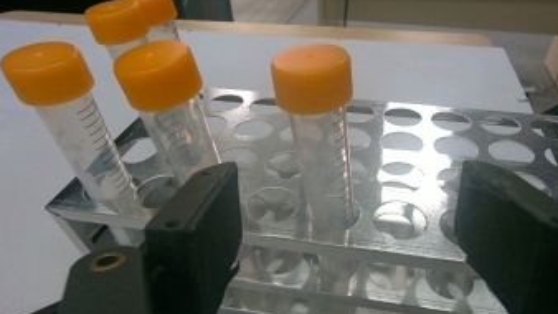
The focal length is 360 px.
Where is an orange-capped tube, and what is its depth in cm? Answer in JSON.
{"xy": [157, 71], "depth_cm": 9.1}
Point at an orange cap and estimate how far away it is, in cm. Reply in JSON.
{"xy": [45, 68], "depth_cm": 10.1}
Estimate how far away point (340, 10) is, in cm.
151.5
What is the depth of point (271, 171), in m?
0.150
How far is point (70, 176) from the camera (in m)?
0.264
